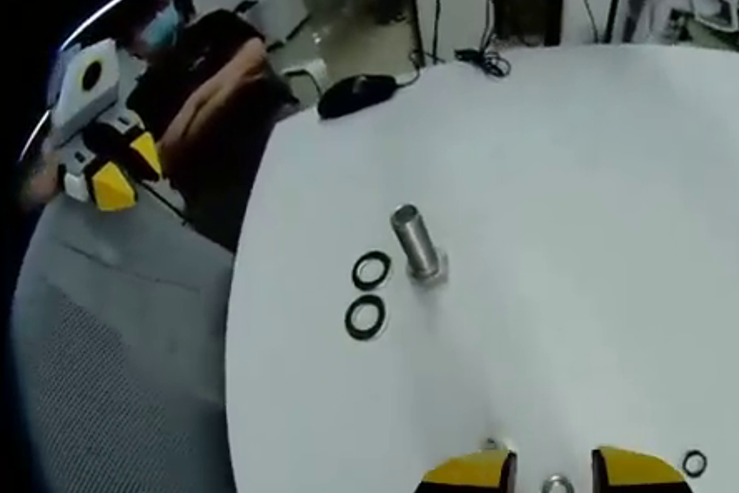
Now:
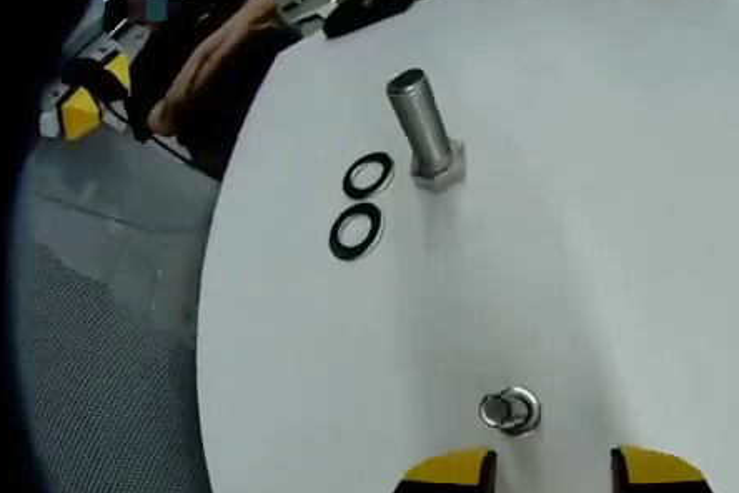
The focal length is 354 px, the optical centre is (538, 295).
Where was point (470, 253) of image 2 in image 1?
[454, 340]
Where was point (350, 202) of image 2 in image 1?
[359, 293]
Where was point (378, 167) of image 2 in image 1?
[379, 264]
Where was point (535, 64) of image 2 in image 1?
[501, 167]
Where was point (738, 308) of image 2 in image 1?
[654, 374]
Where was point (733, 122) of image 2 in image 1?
[665, 214]
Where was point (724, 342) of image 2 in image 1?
[642, 400]
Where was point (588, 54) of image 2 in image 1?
[546, 155]
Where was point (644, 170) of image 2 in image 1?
[585, 268]
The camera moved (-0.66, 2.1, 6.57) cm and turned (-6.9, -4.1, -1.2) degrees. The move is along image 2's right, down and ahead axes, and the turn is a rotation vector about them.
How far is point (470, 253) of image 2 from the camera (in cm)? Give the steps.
In image 1: (454, 340)
Lens distortion: small
Without the rotation = (454, 340) rotated by (6.9, 4.1, 1.2) degrees = (480, 295)
Shift in y = 295 − 253 = 42 px
Pixels from centre = 295 − 295 = 0 px
Depth = (focal length × move down − pixels from centre × move ahead) / shift = (354 × 2.1 − 0 × 6.57) / 42 = (743.4 − 0) / 42 = 743.4 / 42 = 17.7 cm
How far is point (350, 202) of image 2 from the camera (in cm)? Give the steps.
In image 1: (359, 293)
Lens distortion: too large to triangulate
Depth ≈ 18.5 cm
